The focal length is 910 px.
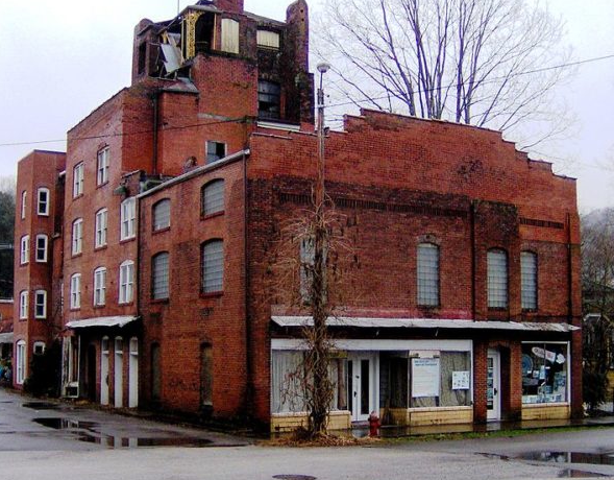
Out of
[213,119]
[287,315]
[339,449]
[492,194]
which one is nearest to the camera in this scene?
[339,449]

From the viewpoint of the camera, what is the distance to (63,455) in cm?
2001

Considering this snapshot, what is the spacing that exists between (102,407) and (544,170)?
20.2 metres

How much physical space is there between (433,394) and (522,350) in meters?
4.51

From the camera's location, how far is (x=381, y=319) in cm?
2873

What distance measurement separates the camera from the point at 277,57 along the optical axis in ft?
149

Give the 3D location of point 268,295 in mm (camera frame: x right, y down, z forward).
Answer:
(-1146, 1657, 27001)

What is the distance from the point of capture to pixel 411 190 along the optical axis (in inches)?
1192

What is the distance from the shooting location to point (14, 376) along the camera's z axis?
5290cm

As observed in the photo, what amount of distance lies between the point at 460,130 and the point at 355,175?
16.1 feet

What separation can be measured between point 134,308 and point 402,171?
12.3 metres

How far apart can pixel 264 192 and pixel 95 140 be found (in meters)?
17.4

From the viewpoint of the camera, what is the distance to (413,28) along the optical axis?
147 ft

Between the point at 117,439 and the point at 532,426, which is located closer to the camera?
the point at 117,439

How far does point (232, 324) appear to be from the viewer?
27855 millimetres

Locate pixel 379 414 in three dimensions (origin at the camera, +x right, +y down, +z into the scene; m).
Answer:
(2.35, 5.62, 29.30)

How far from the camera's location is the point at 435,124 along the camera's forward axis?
3112 centimetres

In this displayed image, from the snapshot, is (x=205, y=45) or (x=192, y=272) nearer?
(x=192, y=272)

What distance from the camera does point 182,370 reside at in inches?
1227

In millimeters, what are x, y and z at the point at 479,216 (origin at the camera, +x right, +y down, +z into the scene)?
(5994, -818, 31734)

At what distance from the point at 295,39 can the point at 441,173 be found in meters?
17.7

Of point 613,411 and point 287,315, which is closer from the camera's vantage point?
point 287,315

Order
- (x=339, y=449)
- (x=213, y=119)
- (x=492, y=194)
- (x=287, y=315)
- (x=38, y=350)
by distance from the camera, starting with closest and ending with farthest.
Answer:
(x=339, y=449) → (x=287, y=315) → (x=492, y=194) → (x=213, y=119) → (x=38, y=350)
